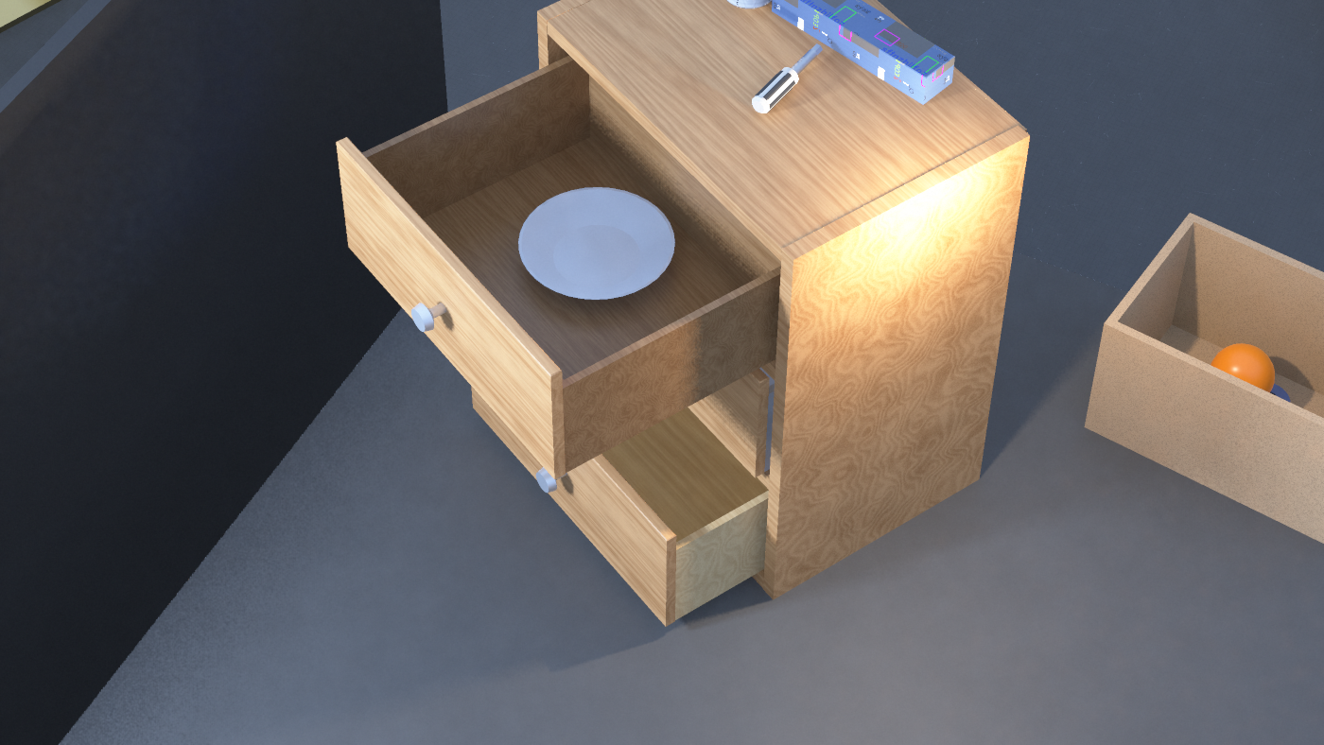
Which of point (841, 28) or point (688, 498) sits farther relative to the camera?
point (688, 498)

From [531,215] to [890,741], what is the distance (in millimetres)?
638

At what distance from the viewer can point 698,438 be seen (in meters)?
2.945

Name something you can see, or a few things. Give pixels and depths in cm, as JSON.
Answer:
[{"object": "plate", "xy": [596, 243], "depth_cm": 267.3}]

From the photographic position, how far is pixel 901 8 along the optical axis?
441.7 centimetres

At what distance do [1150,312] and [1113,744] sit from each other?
1.696ft

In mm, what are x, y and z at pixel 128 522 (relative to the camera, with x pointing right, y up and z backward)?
(-610, -171, -3087)

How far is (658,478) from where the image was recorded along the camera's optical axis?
290.7 centimetres

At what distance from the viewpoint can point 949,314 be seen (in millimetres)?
2670

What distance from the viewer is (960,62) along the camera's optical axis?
4.331 m

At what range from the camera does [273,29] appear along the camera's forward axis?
2.989 metres

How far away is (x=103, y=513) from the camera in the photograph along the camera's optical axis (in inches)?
119.13

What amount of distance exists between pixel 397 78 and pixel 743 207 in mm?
952

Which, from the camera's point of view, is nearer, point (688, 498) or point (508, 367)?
point (508, 367)

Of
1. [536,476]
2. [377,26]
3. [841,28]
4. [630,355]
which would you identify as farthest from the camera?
[377,26]

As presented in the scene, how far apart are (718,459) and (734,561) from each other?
6.87 inches

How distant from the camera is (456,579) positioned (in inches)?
111.89

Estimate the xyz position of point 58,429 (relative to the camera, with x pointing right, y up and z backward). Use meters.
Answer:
(-0.641, -0.061, -2.867)
